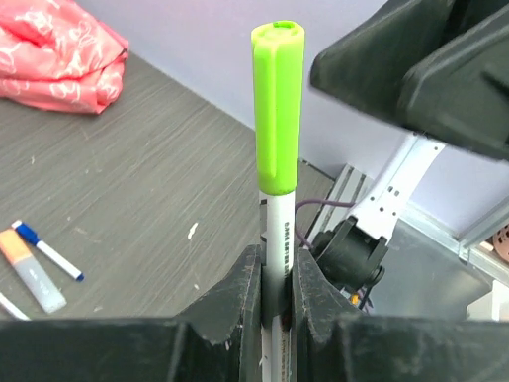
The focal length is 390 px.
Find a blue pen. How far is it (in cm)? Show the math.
Pixel: (27, 234)
Endpoints: (14, 222), (81, 280)
Span in pixels = sqrt((81 - 14)**2 + (280 - 222)**2) = 89 px
Physical span ~ 11.0 cm
Distance from the camera = focal length * physical span / span in pixels = 390 * 11.0 / 89 = 48.2 cm
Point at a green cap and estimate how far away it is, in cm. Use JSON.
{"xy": [277, 41], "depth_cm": 8.1}
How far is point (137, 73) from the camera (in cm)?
74.5
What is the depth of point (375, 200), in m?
0.495
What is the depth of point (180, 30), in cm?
75.6
